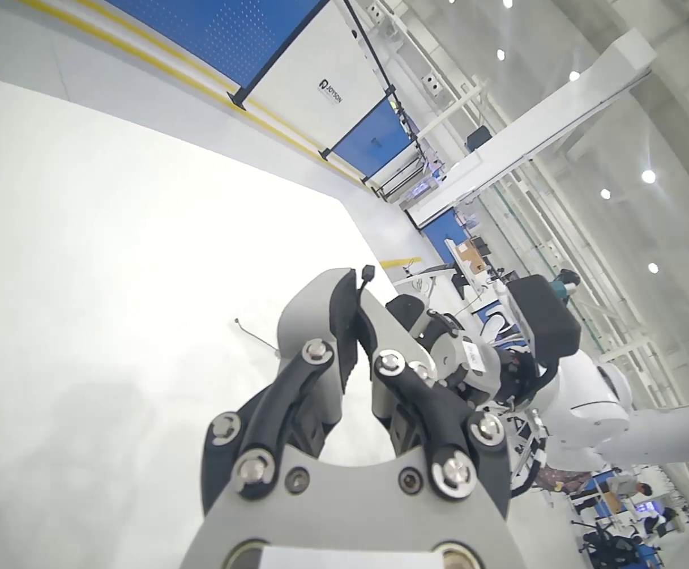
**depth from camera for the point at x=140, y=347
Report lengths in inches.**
It's about 8.6 in away.

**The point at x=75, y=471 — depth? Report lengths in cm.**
Around 15.1 cm.

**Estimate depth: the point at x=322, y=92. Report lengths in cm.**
Looks like 252.0 cm.

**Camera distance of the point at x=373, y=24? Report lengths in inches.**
It's roughly 176.8 in from the lens.

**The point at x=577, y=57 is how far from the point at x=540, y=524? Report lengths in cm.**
Around 609.0 cm.

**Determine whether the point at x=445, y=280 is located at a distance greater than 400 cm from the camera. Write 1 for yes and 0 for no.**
1

